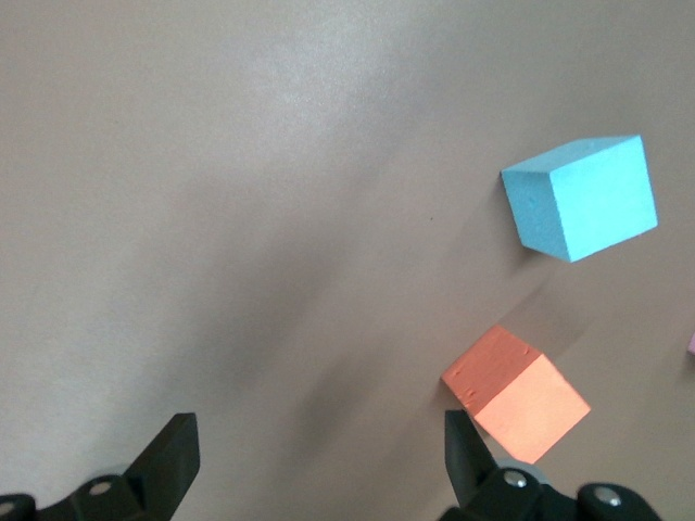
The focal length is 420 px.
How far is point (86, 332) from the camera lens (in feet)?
0.922

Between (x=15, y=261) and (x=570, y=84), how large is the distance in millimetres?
386

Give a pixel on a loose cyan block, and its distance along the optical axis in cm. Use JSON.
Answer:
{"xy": [582, 197], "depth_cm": 24.8}

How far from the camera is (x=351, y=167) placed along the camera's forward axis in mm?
281

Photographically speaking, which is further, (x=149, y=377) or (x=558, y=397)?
(x=149, y=377)

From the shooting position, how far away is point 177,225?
273 mm

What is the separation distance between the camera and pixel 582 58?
0.937ft

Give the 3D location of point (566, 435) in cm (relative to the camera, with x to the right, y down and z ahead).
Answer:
(18.5, 14.8, 35.6)

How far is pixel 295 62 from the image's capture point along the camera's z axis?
0.857 ft

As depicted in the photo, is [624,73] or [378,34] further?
[624,73]

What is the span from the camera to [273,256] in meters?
0.287

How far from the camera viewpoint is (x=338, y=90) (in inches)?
10.58

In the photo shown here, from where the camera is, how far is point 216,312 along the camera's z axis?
0.290 m

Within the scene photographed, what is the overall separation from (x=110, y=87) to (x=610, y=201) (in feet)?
1.013

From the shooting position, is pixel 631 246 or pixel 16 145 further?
pixel 631 246

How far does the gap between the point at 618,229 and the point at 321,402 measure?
0.232 metres

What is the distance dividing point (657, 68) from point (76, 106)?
0.387 meters

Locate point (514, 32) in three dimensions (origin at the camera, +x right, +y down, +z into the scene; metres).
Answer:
(0.109, -0.152, 0.275)
